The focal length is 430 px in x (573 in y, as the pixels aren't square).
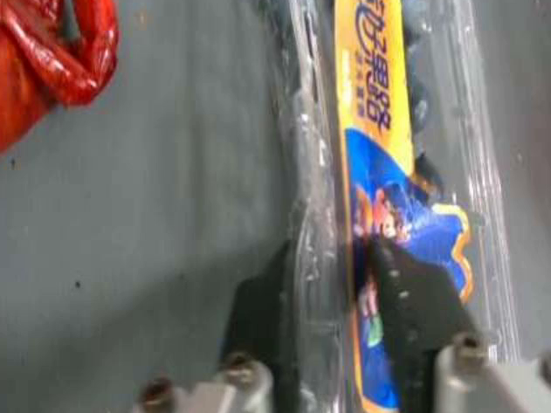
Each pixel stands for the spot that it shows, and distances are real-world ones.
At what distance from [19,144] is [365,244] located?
0.100 meters

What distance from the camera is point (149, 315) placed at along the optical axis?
0.387 feet

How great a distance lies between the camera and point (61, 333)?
106 millimetres

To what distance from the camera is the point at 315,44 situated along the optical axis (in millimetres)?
148

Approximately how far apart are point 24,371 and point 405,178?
0.127 m

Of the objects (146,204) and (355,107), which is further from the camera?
(355,107)

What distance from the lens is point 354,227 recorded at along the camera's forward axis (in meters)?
0.140

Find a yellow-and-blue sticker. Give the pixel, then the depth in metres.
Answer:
(375, 68), 0.159 metres

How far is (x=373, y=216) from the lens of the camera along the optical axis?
0.472 ft

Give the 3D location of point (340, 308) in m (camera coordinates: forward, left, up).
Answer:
(0.133, -0.021, -0.024)

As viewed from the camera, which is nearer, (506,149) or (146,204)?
(146,204)

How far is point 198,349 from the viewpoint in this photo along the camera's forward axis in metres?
0.123

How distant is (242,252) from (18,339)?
62mm

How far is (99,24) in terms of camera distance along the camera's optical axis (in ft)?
0.350

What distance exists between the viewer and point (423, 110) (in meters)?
0.181

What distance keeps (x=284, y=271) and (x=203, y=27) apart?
0.229 feet

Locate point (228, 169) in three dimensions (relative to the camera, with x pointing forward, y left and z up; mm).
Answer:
(140, 15, 9)
